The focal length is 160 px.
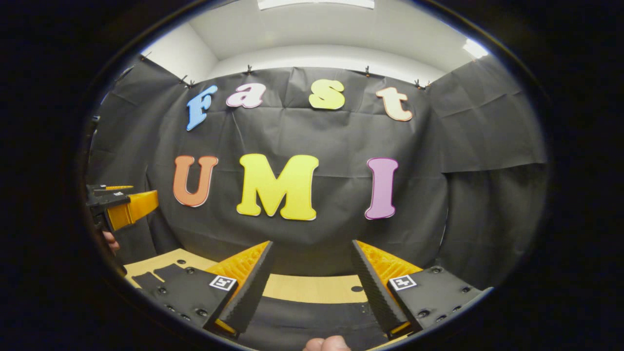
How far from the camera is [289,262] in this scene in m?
0.64

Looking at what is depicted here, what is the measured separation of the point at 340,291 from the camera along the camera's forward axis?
50.0 cm

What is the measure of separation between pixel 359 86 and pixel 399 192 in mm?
746

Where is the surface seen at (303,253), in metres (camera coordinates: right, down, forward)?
(-0.044, 0.390, 0.648)

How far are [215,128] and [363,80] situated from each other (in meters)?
0.96

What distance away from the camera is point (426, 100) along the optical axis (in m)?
0.77

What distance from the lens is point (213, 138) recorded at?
2.198 feet

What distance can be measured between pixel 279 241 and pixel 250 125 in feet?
2.16

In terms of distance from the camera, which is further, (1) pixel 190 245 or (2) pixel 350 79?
(2) pixel 350 79

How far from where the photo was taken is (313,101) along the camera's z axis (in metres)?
0.74

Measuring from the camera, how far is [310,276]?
63.9 cm

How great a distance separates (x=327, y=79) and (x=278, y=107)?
0.38 metres

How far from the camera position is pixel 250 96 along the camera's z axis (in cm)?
72.3

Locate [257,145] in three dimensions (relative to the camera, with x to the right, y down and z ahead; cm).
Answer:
(-26.7, -18.6, 70.6)

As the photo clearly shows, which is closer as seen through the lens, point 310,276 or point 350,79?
point 310,276

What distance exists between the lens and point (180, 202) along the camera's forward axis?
0.61m
